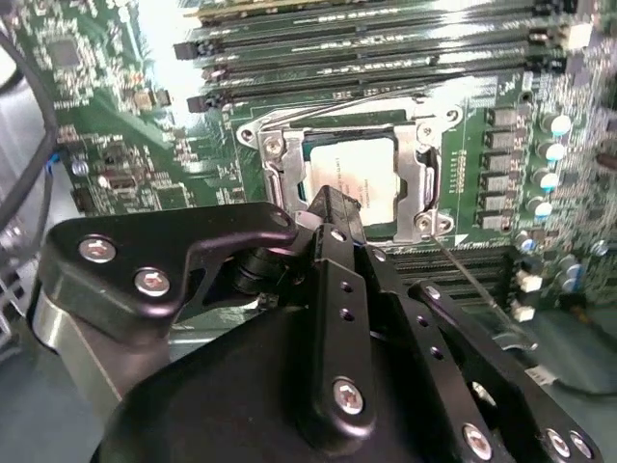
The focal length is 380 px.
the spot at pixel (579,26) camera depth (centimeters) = 14.0
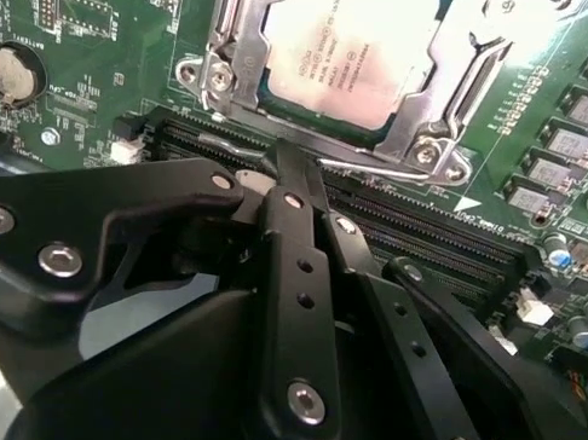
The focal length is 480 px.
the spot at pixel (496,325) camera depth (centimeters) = 17.9
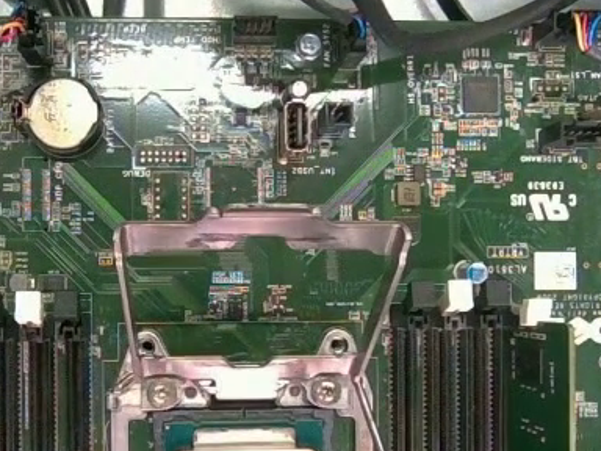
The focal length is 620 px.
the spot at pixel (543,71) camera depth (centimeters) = 20.4
